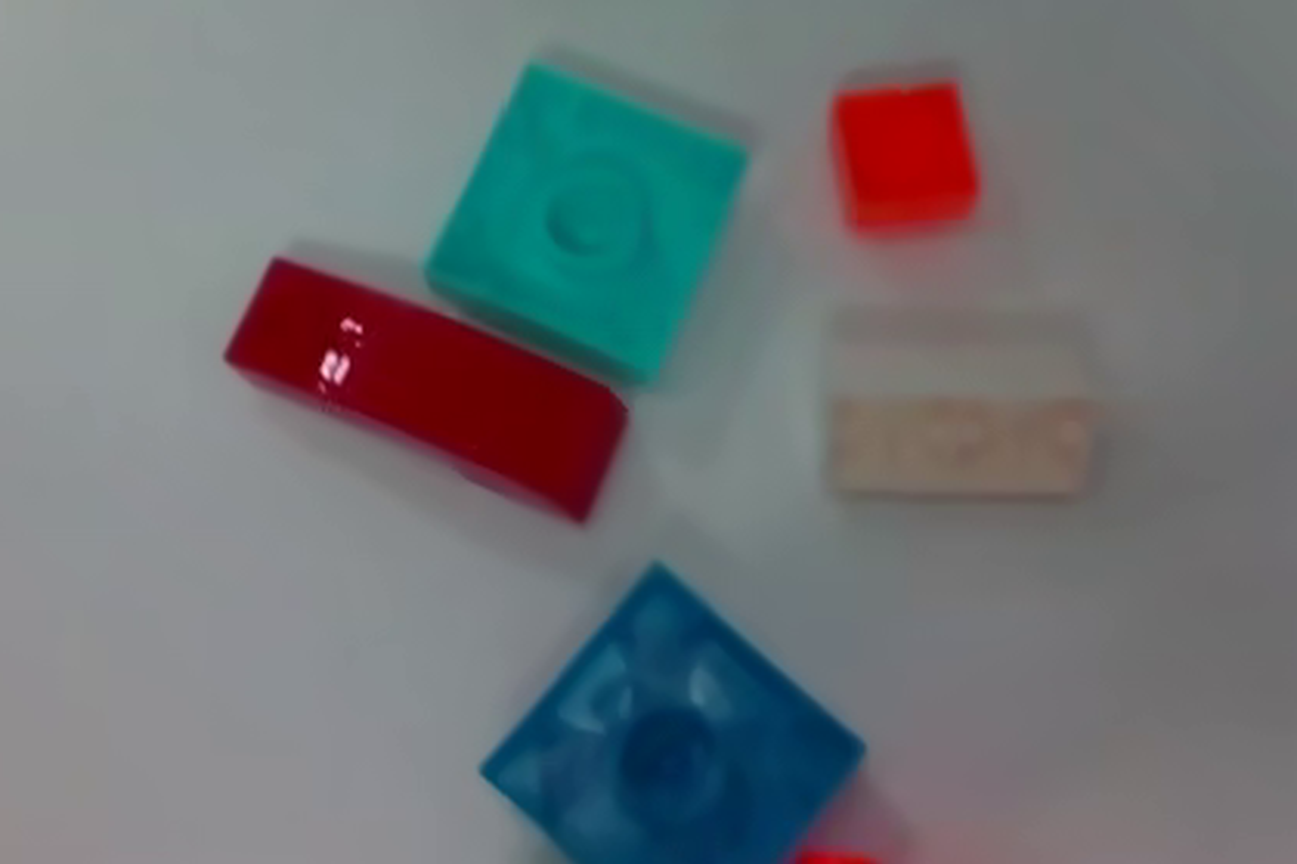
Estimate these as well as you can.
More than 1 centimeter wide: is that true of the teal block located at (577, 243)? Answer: Yes.
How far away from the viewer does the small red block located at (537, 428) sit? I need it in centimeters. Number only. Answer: 23
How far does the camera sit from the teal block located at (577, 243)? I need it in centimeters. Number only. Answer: 24
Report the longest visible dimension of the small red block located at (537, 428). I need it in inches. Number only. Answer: 2
